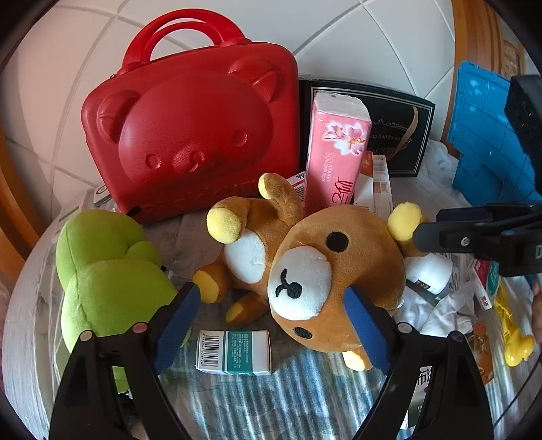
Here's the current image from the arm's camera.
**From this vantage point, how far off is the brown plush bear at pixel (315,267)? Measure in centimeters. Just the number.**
12

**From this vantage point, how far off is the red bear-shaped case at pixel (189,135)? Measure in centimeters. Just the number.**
20

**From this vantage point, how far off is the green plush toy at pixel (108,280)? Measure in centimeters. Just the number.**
12

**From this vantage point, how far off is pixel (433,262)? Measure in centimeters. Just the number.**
18

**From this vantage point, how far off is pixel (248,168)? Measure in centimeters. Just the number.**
27

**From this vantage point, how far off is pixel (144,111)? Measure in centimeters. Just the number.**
17

